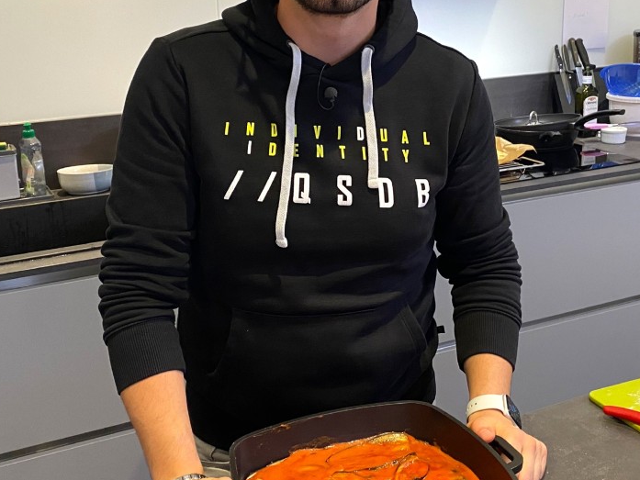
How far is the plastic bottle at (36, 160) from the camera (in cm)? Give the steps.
Edge pixels: (25, 123), (38, 196)
True size ~ 19.6 cm
Size in pixels = sqrt((38 - 25)**2 + (196 - 123)**2) = 74 px
Focal length ~ 870 px
Depth = focal length * true size / size in pixels = 870 * 19.6 / 74 = 230.4 cm
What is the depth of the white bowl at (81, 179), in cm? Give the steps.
Edge pixels: (58, 181), (112, 176)
True size ~ 14.2 cm
Size in pixels = sqrt((112 - 58)**2 + (181 - 176)**2) = 54 px
Depth = focal length * true size / size in pixels = 870 * 14.2 / 54 = 228.8 cm
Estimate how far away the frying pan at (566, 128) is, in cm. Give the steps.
Edge pixels: (497, 120), (616, 115)
True size ~ 35.5 cm
Size in pixels = sqrt((616 - 497)**2 + (120 - 115)**2) = 119 px
Depth = focal length * true size / size in pixels = 870 * 35.5 / 119 = 259.5 cm
